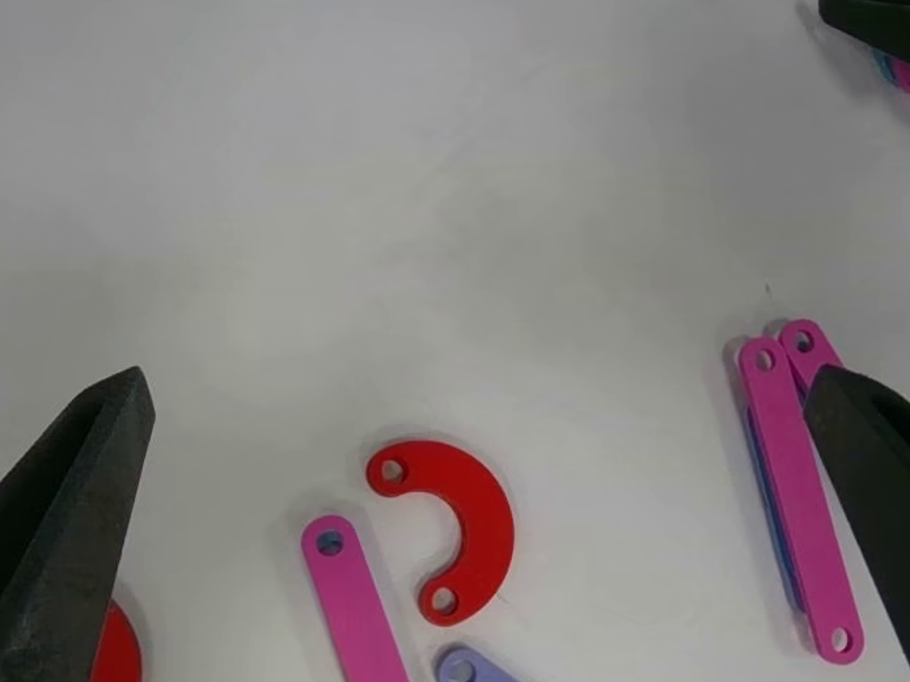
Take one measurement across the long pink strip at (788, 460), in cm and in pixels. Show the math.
Actual size ≈ 12.9 cm
Opposite edges: (755, 339), (843, 662)
Size in the image = √((843 − 755)² + (662 − 339)²) = 335 px
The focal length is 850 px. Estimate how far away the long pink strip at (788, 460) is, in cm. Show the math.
Distance = focal length × actual size / size in the image = 850 × 12.9 / 335 = 32.7 cm
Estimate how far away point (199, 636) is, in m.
0.293
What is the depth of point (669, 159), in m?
0.353
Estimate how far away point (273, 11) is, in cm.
33.5
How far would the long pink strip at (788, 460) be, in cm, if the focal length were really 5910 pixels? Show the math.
Distance = focal length × actual size / size in the image = 5910 × 12.9 / 335 = 227.6 cm
